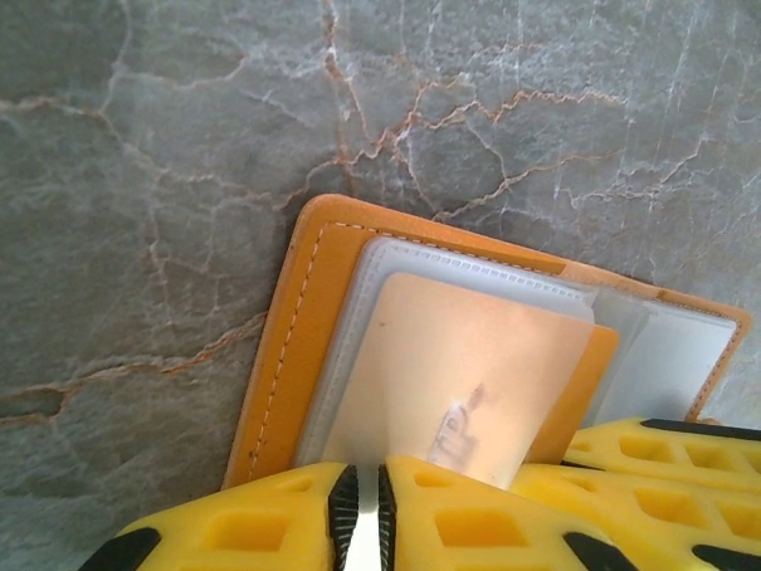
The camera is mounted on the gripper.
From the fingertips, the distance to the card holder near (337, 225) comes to 1.9 inches.
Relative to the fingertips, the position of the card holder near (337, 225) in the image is higher.
